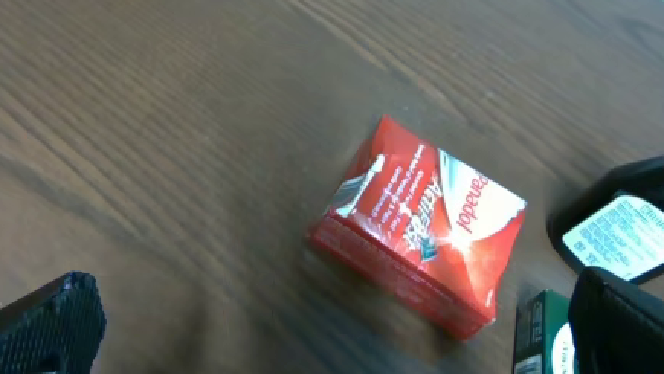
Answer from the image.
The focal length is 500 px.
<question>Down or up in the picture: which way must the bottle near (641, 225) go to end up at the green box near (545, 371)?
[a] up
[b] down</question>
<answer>[b] down</answer>
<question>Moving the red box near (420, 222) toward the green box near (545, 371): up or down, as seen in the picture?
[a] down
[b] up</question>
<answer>[a] down</answer>
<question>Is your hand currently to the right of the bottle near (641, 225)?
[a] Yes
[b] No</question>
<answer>[b] No</answer>
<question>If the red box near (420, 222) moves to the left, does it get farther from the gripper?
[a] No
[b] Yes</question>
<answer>[a] No</answer>
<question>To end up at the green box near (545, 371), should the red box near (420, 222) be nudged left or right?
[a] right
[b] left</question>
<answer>[a] right</answer>
